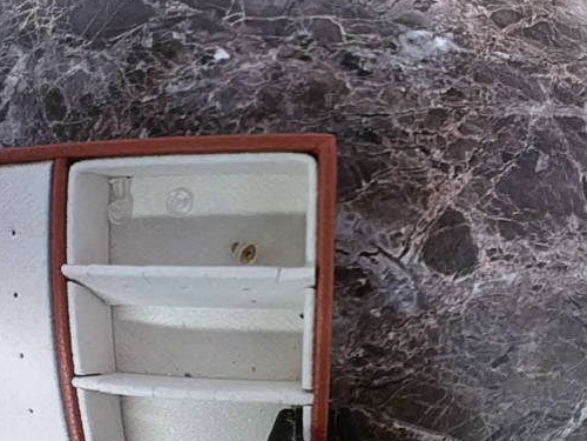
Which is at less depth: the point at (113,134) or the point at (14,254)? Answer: The point at (14,254)
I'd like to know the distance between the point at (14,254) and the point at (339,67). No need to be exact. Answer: 9 cm
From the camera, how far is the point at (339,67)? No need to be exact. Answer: 10 cm
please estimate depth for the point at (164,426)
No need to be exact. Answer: 10 cm
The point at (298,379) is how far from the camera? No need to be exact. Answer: 10 cm
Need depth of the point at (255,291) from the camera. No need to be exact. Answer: 8 cm
